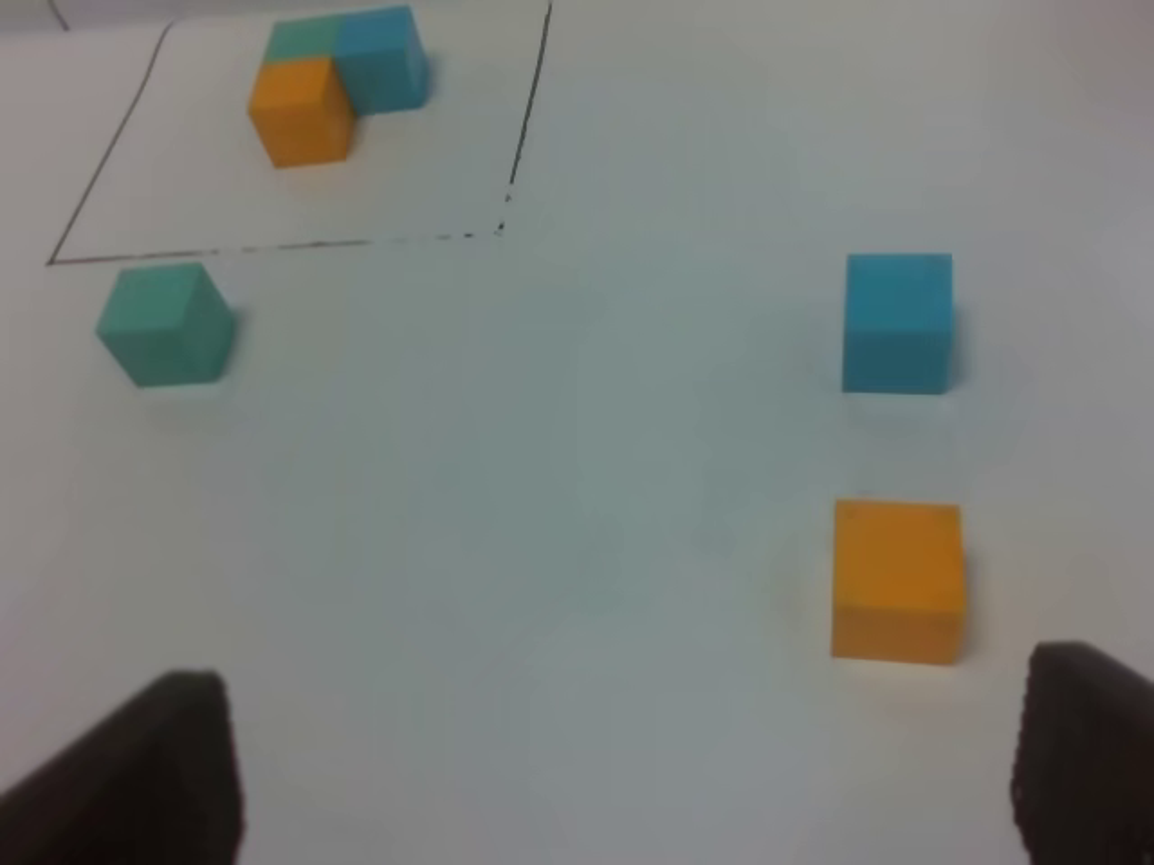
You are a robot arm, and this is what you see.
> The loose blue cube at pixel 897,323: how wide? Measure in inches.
1.5 inches.
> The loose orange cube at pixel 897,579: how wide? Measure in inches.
1.6 inches.
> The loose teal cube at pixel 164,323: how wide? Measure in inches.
2.4 inches.
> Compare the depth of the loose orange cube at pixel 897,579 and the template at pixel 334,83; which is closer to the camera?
The loose orange cube.
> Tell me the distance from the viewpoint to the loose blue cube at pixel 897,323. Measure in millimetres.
415 millimetres.
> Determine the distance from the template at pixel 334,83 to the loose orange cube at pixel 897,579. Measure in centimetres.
39.5 centimetres.
